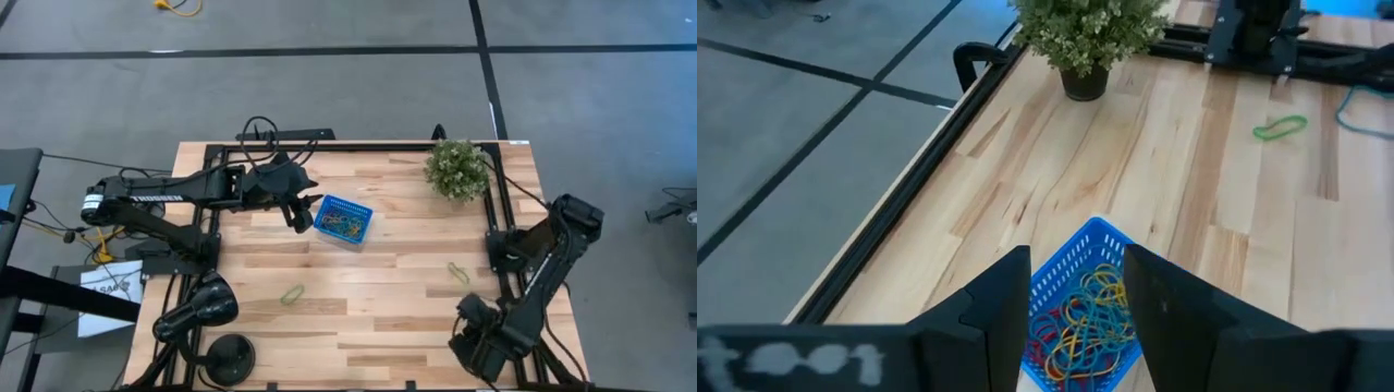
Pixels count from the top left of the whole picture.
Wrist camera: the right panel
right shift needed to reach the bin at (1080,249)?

Yes

